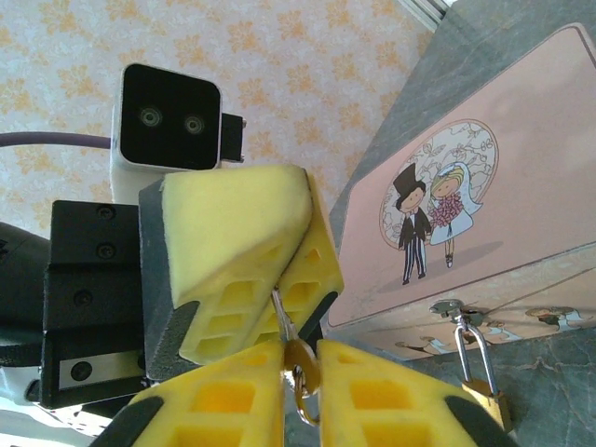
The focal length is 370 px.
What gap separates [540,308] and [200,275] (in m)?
0.22

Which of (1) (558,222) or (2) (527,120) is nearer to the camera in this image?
(1) (558,222)

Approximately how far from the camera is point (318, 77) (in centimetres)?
68.6

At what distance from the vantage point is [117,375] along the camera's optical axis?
0.411 ft

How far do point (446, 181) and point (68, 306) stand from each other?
0.25m

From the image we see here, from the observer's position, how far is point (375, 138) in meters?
0.64

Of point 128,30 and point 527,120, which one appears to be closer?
point 527,120

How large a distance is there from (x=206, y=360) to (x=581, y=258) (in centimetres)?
17.6

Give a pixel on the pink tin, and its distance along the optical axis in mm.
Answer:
(502, 158), 240 mm

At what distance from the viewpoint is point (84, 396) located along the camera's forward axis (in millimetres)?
119

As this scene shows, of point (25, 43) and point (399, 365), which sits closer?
point (399, 365)

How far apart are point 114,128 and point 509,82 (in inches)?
10.65

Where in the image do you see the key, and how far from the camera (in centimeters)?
(300, 366), 8.1 centimeters

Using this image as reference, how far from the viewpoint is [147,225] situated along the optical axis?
0.10m

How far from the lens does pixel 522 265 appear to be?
190 mm

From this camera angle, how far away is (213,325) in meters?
0.09

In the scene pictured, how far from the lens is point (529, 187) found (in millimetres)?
210

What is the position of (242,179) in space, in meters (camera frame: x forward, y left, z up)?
(0.086, 0.014, 0.010)

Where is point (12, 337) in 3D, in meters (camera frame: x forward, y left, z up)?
(0.172, 0.138, -0.056)

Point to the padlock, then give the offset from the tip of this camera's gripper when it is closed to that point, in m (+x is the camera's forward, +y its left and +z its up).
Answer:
[484, 386], offset (0.152, -0.124, -0.078)
